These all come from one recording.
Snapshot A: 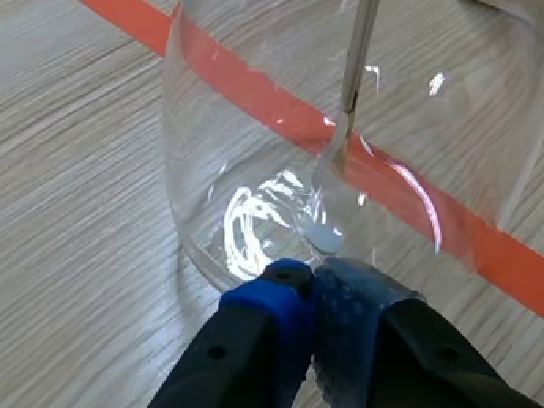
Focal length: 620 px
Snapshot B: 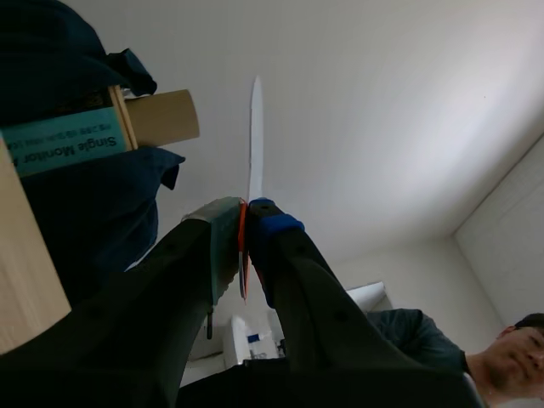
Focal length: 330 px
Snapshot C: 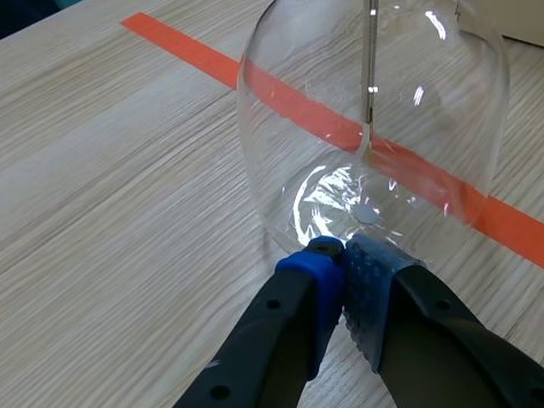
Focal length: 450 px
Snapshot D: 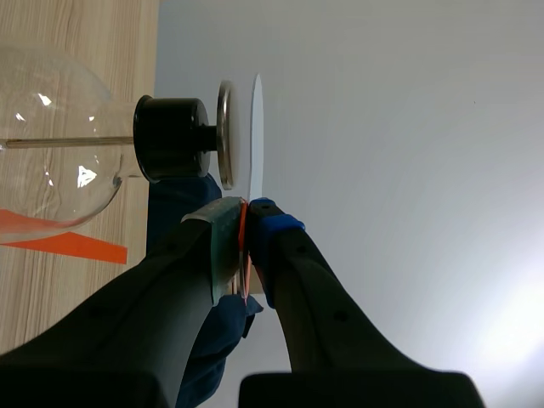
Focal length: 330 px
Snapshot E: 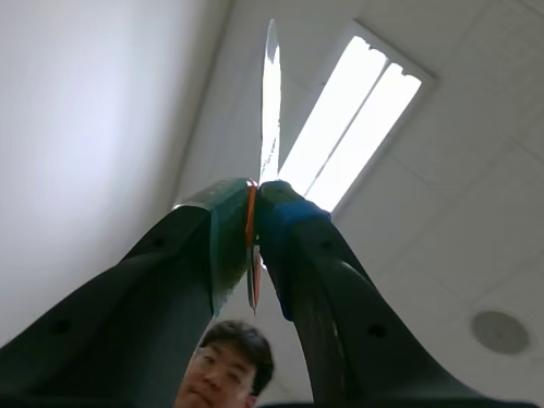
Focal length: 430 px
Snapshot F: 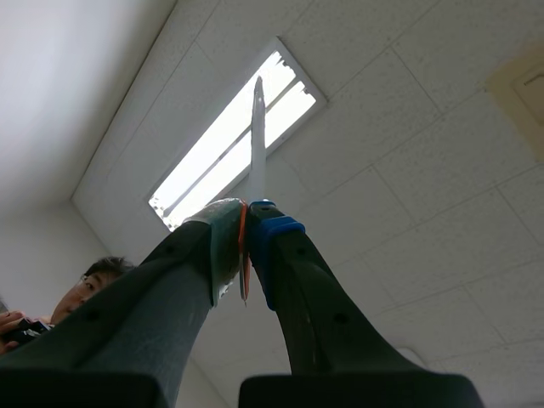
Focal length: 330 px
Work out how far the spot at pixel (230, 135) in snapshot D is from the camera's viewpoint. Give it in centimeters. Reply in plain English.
From the lens, the spot at pixel (230, 135) in snapshot D is about 13.6 cm away.
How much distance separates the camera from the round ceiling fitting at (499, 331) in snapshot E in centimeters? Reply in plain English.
The camera sees the round ceiling fitting at (499, 331) in snapshot E at a depth of 153.3 cm.
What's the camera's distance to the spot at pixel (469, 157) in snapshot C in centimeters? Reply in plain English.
The depth of the spot at pixel (469, 157) in snapshot C is 15.0 cm.
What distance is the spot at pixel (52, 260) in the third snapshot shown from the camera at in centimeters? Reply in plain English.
In camera coordinates, the spot at pixel (52, 260) in the third snapshot shown has a depth of 20.8 cm.
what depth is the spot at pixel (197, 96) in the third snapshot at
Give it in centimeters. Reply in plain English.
The spot at pixel (197, 96) in the third snapshot lies at roughly 27.0 cm from the camera.
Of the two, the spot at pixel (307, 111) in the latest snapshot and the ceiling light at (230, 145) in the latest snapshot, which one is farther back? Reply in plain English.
Of the spot at pixel (307, 111) in the latest snapshot and the ceiling light at (230, 145) in the latest snapshot, the one sitting further away is the ceiling light at (230, 145) in the latest snapshot.
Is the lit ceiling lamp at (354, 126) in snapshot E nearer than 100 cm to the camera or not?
No.
